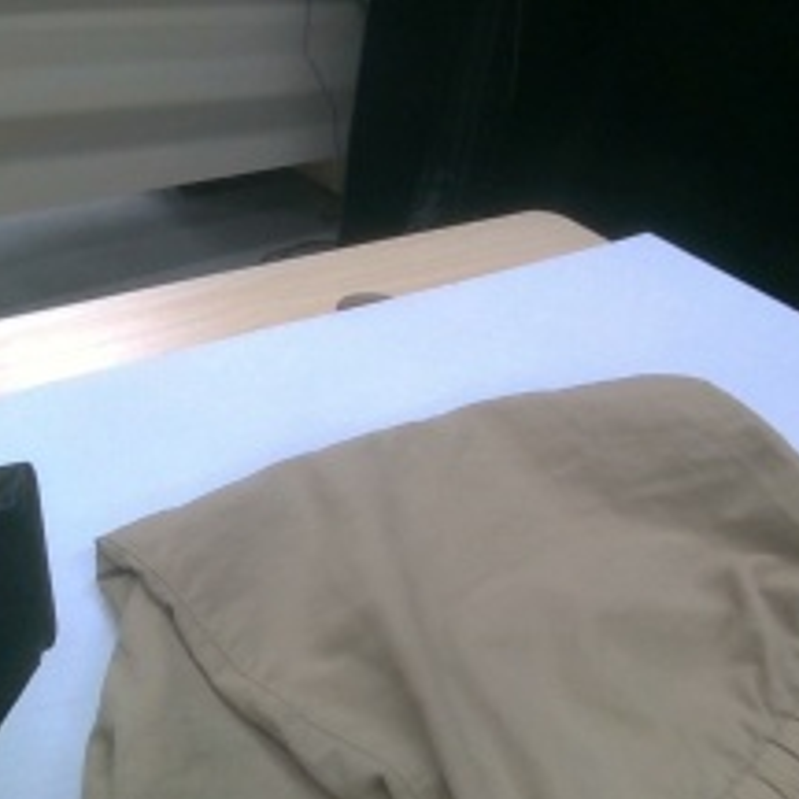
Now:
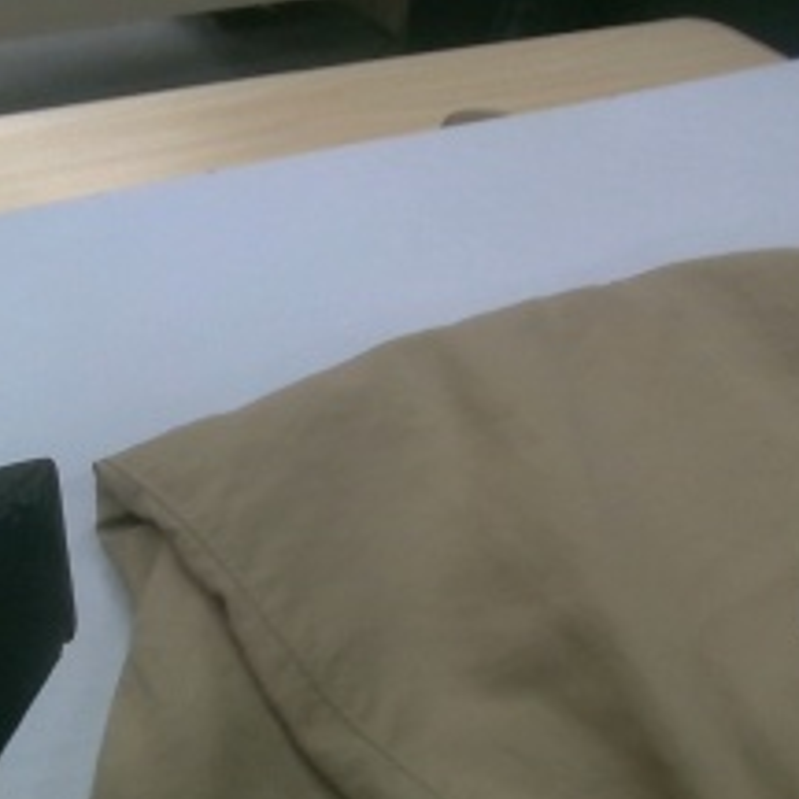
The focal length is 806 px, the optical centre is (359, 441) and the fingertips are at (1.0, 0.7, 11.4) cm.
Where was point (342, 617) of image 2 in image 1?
[241, 617]
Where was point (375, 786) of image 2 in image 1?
[253, 700]
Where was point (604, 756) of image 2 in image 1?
[380, 680]
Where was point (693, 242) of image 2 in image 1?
[499, 386]
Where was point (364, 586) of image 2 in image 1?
[254, 601]
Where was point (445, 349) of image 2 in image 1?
[313, 465]
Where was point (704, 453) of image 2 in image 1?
[474, 521]
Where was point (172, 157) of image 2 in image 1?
[139, 340]
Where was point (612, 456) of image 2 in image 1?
[413, 525]
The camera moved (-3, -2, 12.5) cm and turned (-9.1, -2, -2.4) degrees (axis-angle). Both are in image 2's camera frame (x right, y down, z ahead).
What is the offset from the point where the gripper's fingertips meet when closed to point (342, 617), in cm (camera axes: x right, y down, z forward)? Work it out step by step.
Match in image 1: (241, 617)
Lens distortion: small
With the camera's turn undone = (241, 617) rotated by (9.1, 2, 2.4) degrees = (267, 482)
Parallax in y = 482 - 617 = -135 px
Pixels from centre = 482 - 441 = 41 px
Depth = (focal length * move down - pixels from centre * move ahead) / parallax = (806 * (-2) - 41 * 12.5) / (-135) = (-1612 - 512.5) / (-135) = -2124.5 / (-135) = 15.7 cm
Right of the camera = (x - centre x) * depth / focal length = (342 - 359) * 15.7 / 806 = -0.3 cm
Down from the camera = (y - centre y) * depth / focal length = (617 - 441) * 15.7 / 806 = 3.4 cm
Offset = (right, down, depth) - fingertips = (-0.3, 3.4, 15.7) - (1.0, 0.7, 11.4) = (-1.3, 2.7, 4.3) cm
If I closed now, would that point be between the fingertips? no
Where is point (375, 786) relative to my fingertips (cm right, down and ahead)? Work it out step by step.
Match in image 1: (253, 700)
Lens distortion: small
With the camera's turn undone = (253, 700) rotated by (9.1, 2, 2.4) degrees = (277, 560)
Parallax in y = 560 - 786 = -226 px
Pixels from centre = 560 - 441 = 119 px
Depth = (focal length * move down - pixels from centre * move ahead) / parallax = (806 * (-2) - 119 * 12.5) / (-226) = (-1612 - 1487.5) / (-226) = -3099.5 / (-226) = 13.7 cm
Right of the camera = (x - centre x) * depth / focal length = (375 - 359) * 13.7 / 806 = 0.3 cm
Down from the camera = (y - centre y) * depth / focal length = (786 - 441) * 13.7 / 806 = 5.9 cm
Offset = (right, down, depth) - fingertips = (0.3, 5.9, 13.7) - (1.0, 0.7, 11.4) = (-0.7, 5.2, 2.3) cm
If I closed now, would that point be between the fingertips? no
